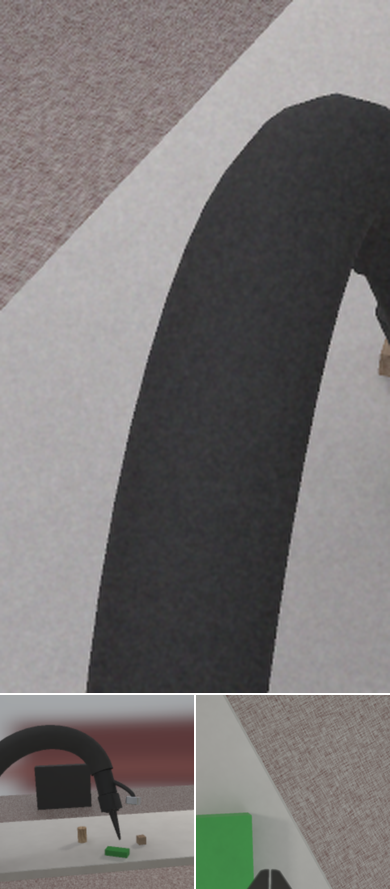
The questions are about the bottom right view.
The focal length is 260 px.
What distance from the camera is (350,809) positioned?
3.272 feet

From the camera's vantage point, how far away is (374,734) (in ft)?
3.359

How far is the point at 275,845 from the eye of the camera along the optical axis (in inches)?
6.80

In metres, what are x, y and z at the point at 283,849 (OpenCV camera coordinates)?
(-0.007, 0.039, 0.174)

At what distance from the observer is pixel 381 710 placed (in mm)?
1032

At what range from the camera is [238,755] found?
165mm

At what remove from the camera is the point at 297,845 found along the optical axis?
0.177m

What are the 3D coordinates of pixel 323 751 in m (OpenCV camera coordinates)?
(0.112, -0.151, 0.963)

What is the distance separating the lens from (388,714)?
40.99 inches

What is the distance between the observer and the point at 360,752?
1008 millimetres

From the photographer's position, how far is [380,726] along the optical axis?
3.386 feet
